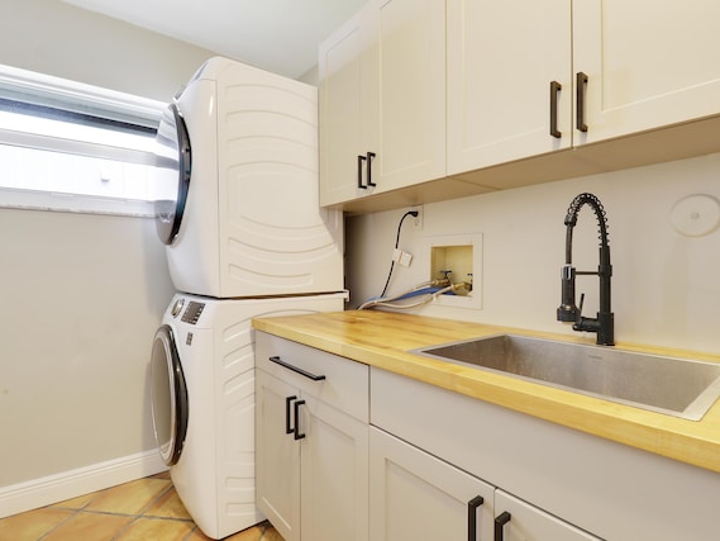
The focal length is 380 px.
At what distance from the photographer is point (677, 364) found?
3.06 ft

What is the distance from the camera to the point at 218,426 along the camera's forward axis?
5.21 ft

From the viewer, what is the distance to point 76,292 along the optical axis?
2.01 m

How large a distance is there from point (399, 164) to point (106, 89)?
175 cm

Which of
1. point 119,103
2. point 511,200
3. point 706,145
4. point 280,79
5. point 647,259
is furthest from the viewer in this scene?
point 119,103

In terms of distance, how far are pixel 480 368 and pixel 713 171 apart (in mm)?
853

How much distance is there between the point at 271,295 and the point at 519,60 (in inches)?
52.4

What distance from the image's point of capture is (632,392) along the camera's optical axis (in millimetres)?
990

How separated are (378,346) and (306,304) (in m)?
0.85

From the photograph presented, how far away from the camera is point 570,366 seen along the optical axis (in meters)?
1.14

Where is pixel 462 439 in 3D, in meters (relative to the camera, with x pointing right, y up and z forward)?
(0.22, -0.36, 0.81)

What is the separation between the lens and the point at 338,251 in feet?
6.60

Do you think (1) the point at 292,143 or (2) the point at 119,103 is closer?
(1) the point at 292,143

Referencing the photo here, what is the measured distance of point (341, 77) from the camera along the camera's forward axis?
1737 mm

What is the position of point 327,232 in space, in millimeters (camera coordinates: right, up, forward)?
(-169, 198, 1970)

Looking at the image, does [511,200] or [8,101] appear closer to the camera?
[511,200]

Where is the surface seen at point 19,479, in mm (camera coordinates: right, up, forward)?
(-1636, -1005, 1870)

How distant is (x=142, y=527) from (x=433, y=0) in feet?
8.09

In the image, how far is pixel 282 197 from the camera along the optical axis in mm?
1794

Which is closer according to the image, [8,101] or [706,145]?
[706,145]

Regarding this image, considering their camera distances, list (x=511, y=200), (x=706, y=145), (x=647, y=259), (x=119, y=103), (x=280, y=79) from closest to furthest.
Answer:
(x=706, y=145), (x=647, y=259), (x=511, y=200), (x=280, y=79), (x=119, y=103)

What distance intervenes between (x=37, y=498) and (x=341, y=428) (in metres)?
1.79

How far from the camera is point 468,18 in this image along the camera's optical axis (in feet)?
3.86
